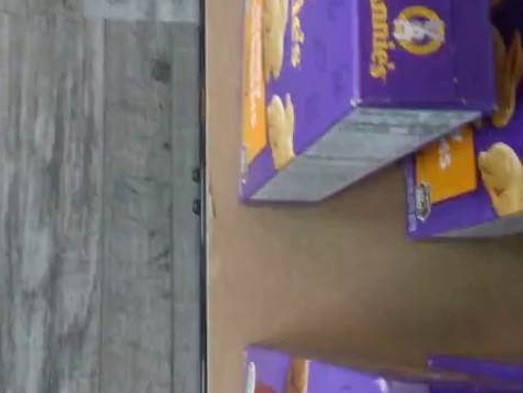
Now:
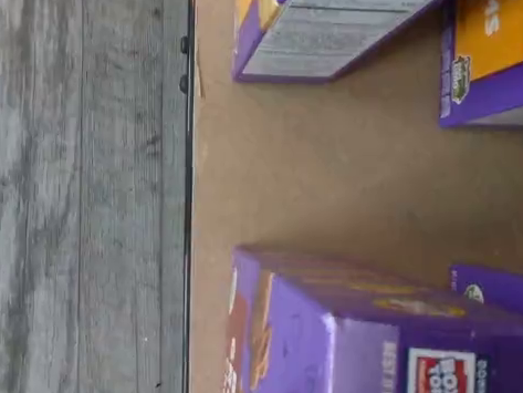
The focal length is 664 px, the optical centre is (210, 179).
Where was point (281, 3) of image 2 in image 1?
[297, 154]
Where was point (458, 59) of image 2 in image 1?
[420, 185]
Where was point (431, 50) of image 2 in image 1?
[396, 176]
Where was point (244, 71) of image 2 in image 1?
[252, 197]
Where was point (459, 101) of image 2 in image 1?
[423, 218]
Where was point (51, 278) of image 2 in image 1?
[74, 380]
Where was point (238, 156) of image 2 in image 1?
[245, 266]
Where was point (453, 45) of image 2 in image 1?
[415, 174]
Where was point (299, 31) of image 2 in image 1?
[304, 171]
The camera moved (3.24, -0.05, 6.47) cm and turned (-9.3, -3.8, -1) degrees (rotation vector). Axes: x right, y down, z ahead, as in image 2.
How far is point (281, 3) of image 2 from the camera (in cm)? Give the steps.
Same point in image 1: (297, 154)
Lens distortion: small
Without the rotation = (297, 154) rotated by (9.3, 3.8, 1) degrees = (346, 45)
Disparity in x = 346 - 281 = 65 px
Pixels from centre = 346 - 210 = 136 px
Depth = (focal length * move right - pixels from centre * move ahead) / disparity = (664 * 3.24 - 136 * 6.47) / 65 = (2151.36 - 879.92) / 65 = 1271.44 / 65 = 19.6 cm
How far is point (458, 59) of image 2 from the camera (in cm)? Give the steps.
Same point in image 1: (420, 185)
Lens distortion: small
Without the rotation = (420, 185) rotated by (9.3, 3.8, 1) degrees = (473, 79)
Disparity in y = 79 - 59 = 20 px
Pixels from centre = 79 - 179 = -100 px
Depth = (focal length * move down - pixels from centre * move ahead) / disparity = (664 * (-0.05) - (-100) * 6.47) / 20 = (-33.2 - (-647)) / 20 = 613.8 / 20 = 30.7 cm
